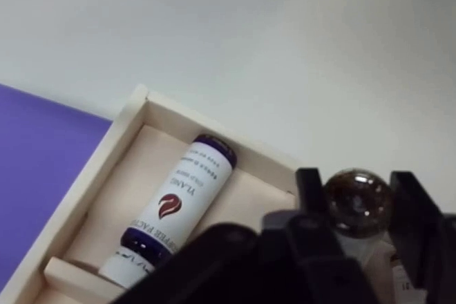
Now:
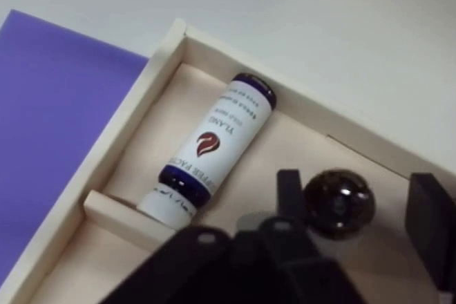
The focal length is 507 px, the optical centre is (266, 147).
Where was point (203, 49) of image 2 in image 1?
[164, 112]
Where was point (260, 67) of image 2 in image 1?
[219, 128]
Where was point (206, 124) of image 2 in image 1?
[167, 186]
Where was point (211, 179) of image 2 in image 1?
[172, 240]
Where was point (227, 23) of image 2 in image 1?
[189, 85]
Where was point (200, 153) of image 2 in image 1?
[162, 214]
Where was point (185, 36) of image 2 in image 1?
[147, 101]
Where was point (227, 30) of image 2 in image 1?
[189, 91]
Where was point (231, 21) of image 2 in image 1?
[193, 82]
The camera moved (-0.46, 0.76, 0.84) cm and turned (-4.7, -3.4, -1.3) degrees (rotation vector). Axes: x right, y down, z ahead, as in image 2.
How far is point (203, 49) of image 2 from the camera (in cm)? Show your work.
In image 1: (164, 112)
Lens distortion: small
With the camera's turn undone = (164, 112) rotated by (4.7, 3.4, 1.3) degrees = (195, 68)
Shift in y = 68 - 49 = 19 px
Pixels from centre = 68 - 147 = -79 px
Depth = (focal length * move down - pixels from centre * move ahead) / shift = (507 * 0.76 - (-79) * 0.84) / 19 = (385.32 - (-66.36)) / 19 = 451.68 / 19 = 23.8 cm
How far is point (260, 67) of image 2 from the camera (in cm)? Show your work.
In image 1: (219, 128)
Lens distortion: small
With the camera's turn undone = (219, 128) rotated by (4.7, 3.4, 1.3) degrees = (250, 86)
Shift in y = 86 - 67 = 19 px
Pixels from centre = 86 - 147 = -61 px
Depth = (focal length * move down - pixels from centre * move ahead) / shift = (507 * 0.76 - (-61) * 0.84) / 19 = (385.32 - (-51.24)) / 19 = 436.56 / 19 = 23.0 cm
